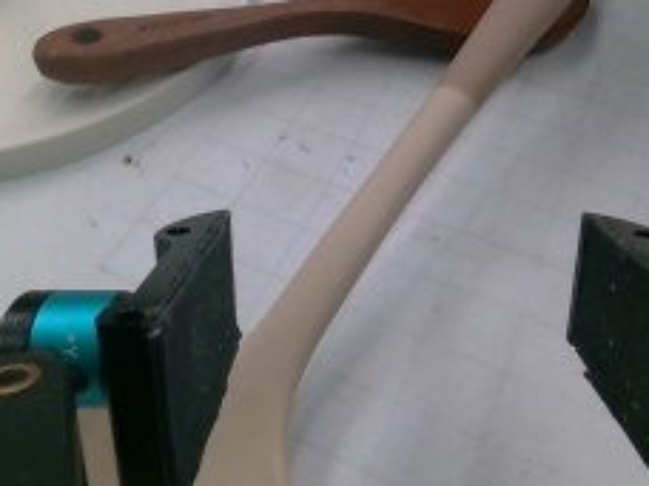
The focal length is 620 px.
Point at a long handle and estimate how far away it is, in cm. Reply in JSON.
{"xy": [112, 49], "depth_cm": 19.8}
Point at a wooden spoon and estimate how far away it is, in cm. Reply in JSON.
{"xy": [417, 1], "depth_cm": 23.6}
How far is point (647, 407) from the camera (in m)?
0.082
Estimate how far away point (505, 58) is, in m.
0.199
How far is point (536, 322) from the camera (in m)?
0.177
